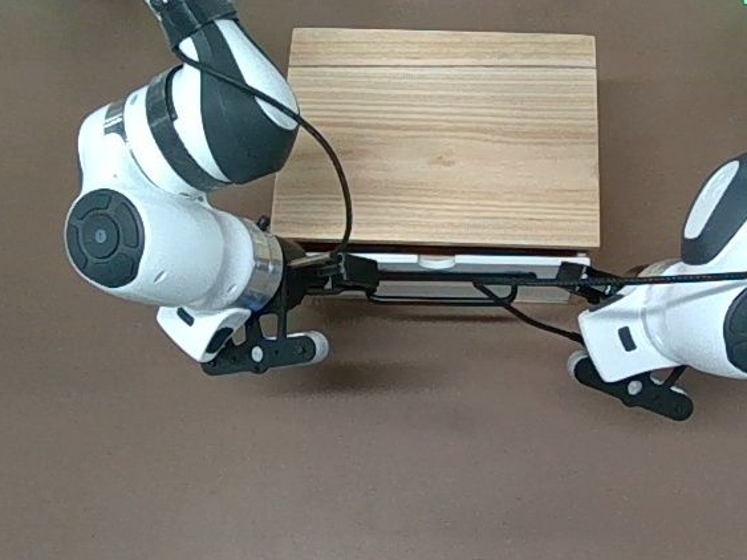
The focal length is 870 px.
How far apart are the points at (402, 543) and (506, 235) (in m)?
0.385
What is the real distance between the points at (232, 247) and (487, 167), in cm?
33.0
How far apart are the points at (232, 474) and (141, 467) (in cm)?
11.1
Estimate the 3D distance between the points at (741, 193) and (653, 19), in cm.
69.7
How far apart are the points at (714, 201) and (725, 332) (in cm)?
11.1
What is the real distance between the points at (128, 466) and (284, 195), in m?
0.397
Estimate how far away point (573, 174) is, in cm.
93.1
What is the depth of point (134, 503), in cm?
102.8
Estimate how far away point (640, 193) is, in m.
1.159
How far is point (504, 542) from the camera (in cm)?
101.3
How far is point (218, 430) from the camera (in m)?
1.057
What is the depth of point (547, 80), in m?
0.966
